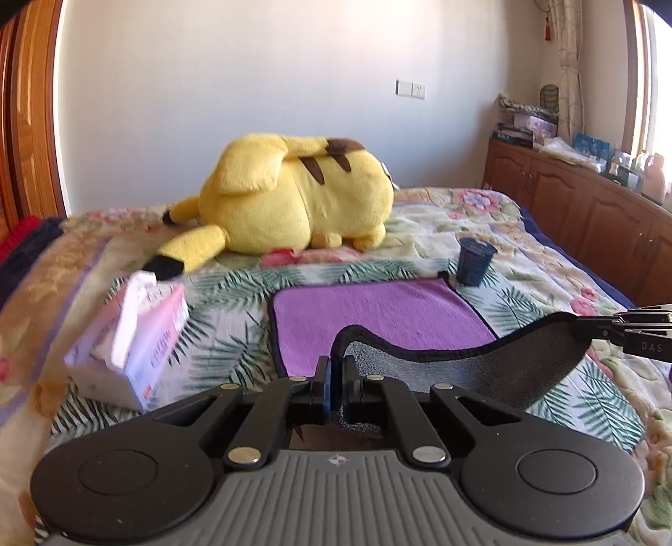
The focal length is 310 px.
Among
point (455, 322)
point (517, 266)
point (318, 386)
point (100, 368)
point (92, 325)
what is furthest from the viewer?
point (517, 266)

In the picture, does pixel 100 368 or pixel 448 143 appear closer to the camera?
pixel 100 368

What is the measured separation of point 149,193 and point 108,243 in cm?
103.5

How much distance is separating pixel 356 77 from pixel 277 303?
1402 mm

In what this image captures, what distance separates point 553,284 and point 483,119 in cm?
146.1

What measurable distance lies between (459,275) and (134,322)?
1.549ft

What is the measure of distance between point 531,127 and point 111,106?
7.224ft

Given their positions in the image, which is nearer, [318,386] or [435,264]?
[318,386]

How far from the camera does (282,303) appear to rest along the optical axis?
40.8cm

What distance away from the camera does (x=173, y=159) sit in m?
1.292

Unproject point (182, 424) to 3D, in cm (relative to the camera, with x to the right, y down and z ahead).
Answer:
(-4.3, 3.7, 7.4)

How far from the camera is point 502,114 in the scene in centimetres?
150.9

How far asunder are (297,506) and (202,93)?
5.249 ft

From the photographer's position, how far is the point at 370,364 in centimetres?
17.3

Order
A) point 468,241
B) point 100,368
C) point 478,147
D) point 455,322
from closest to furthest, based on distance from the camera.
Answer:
1. point 100,368
2. point 455,322
3. point 468,241
4. point 478,147

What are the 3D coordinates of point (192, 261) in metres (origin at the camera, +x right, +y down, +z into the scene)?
(-0.234, -0.047, 0.461)

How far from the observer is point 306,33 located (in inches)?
43.53

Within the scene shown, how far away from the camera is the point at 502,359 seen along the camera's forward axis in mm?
230

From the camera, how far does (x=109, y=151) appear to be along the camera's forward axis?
1.146 m

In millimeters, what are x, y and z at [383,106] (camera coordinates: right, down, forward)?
(230, -953, 1403)

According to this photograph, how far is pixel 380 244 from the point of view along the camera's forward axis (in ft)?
2.150

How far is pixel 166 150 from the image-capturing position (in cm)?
125.6

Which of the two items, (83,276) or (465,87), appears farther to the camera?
(465,87)
